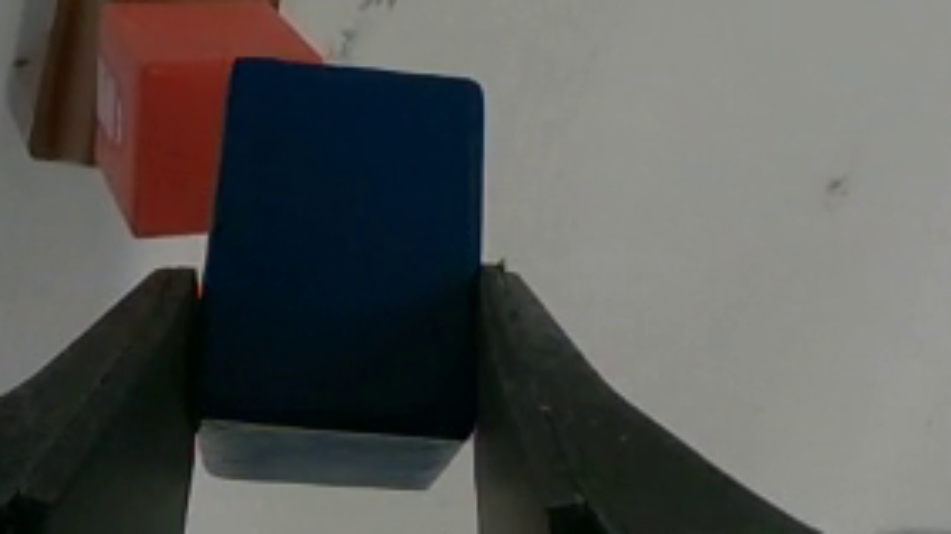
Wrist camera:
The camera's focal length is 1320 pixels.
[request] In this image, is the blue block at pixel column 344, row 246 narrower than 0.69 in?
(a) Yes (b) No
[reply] (b)
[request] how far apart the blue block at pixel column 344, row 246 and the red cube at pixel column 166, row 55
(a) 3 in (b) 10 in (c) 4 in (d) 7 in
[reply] (a)
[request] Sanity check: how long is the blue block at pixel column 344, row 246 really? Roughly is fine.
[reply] 2 in
